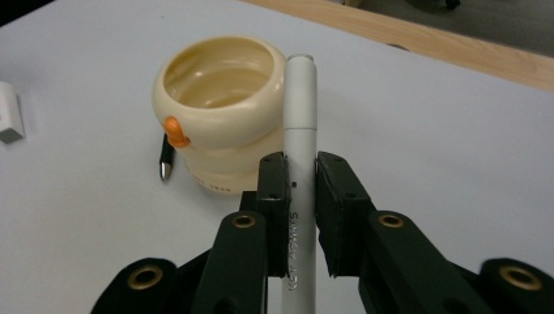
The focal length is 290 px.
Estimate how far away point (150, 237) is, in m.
0.234
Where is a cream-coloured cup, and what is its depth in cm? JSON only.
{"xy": [218, 84], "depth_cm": 25.1}
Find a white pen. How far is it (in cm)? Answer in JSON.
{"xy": [301, 75], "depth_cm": 9.9}
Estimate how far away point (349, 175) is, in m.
0.085
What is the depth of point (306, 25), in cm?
39.4
